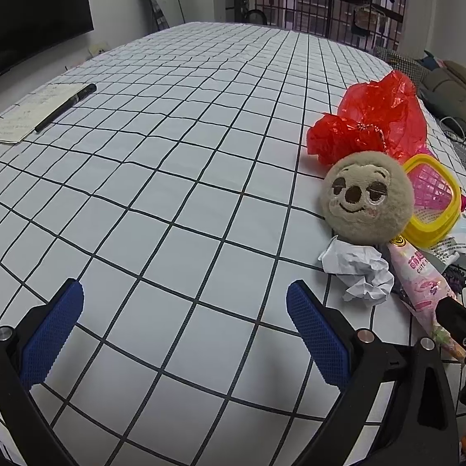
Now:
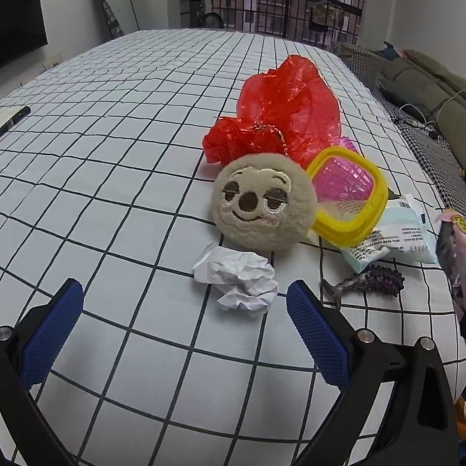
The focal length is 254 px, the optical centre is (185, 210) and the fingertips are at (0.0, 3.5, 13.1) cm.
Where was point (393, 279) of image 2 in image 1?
[460, 279]
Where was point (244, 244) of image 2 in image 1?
[350, 236]
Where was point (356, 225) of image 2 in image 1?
[436, 227]
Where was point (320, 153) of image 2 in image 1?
[410, 159]
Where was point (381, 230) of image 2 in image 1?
[454, 237]
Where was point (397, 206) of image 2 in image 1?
[461, 216]
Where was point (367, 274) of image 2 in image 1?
[445, 275]
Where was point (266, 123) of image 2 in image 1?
[371, 123]
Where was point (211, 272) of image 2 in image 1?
[343, 262]
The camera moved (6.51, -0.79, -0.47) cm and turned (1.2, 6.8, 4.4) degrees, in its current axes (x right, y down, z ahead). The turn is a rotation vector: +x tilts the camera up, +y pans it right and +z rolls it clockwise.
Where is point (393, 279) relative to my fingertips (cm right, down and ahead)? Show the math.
Same point in image 1: (460, 279)
Lens distortion: too large to triangulate
Estimated depth ≈ 13.6 cm
Right of the camera ≈ 15.4 cm
Down from the camera ≈ 5.1 cm
From the fingertips = (right, down, depth) − fingertips = (15.4, 5.1, 13.6) − (0.0, 3.5, 13.1) = (15.4, 1.6, 0.5) cm
Is that point where the fingertips would close? no
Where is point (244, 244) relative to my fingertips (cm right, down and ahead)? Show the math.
Same point in image 1: (350, 236)
Lens distortion: too large to triangulate
Estimated depth ≈ 16.0 cm
Right of the camera ≈ 3.8 cm
Down from the camera ≈ 2.3 cm
From the fingertips = (right, down, depth) − fingertips = (3.8, 2.3, 16.0) − (0.0, 3.5, 13.1) = (3.8, -1.2, 2.9) cm
Is that point where the fingertips would close? no
